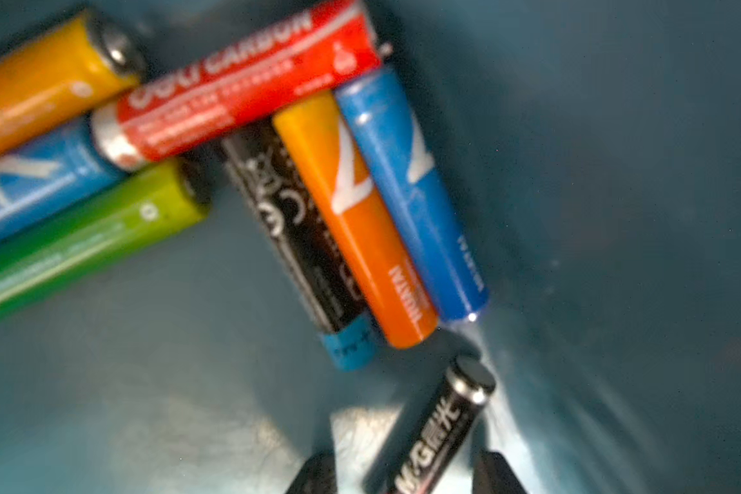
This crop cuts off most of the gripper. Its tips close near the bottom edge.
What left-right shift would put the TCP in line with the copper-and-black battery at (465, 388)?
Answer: 1.1 cm right, roughly.
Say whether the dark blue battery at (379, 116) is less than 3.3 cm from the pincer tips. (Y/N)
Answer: N
